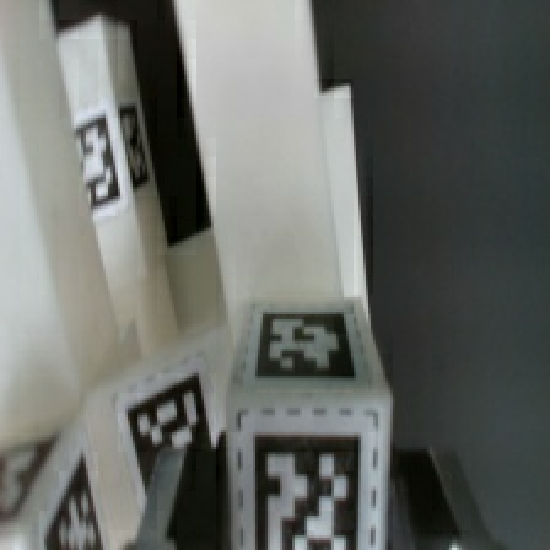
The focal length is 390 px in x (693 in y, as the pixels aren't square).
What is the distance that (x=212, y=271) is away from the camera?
19.5 cm

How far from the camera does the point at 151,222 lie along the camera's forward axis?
0.183 m

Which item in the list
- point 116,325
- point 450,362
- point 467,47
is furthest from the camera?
point 450,362

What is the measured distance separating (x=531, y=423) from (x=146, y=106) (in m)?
0.234

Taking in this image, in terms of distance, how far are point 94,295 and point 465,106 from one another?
0.587ft

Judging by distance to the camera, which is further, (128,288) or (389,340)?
(389,340)

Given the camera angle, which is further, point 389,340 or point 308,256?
point 389,340

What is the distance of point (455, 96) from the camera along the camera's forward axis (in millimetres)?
198

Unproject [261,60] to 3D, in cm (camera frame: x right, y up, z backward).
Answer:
(-0.4, 2.9, -9.5)

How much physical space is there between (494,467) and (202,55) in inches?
8.58

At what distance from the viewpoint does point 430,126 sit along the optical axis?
0.653 feet

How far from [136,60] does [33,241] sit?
103 mm

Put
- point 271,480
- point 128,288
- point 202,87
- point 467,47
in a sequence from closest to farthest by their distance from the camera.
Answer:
point 271,480 → point 202,87 → point 128,288 → point 467,47

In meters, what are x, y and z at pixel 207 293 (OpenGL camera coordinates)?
(-0.036, -0.006, -0.195)

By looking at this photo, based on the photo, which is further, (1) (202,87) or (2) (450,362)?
(2) (450,362)

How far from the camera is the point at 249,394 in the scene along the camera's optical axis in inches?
2.67

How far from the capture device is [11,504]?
83 mm

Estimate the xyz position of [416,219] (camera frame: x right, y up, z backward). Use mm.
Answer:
(73, 15, -205)

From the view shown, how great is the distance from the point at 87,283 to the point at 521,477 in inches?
9.44

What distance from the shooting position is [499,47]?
19.6 centimetres

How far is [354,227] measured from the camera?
0.171 m

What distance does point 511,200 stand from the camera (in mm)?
207

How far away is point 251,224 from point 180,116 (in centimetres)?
10.6
